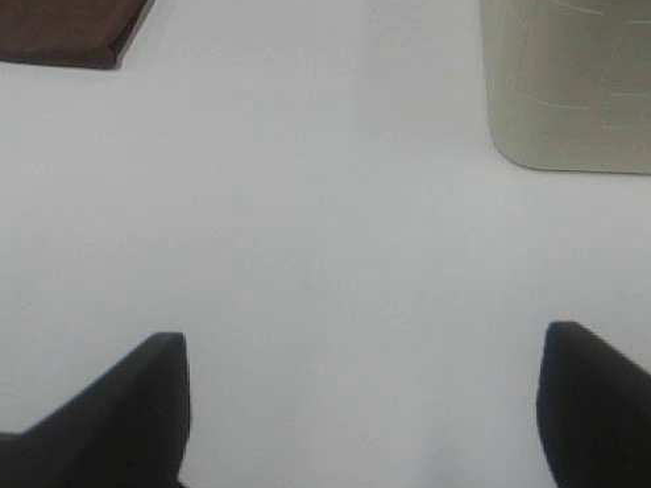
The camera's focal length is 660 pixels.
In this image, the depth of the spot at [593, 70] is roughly 31.6 cm.
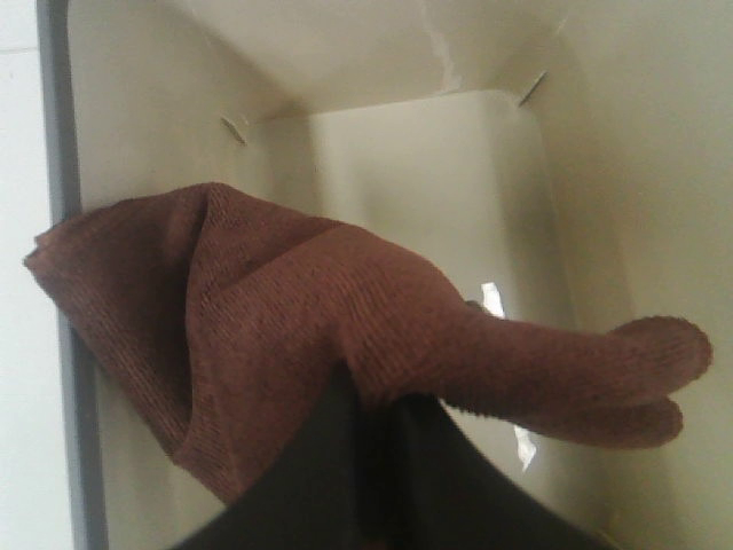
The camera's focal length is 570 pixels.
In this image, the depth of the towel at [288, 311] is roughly 12.2 cm.
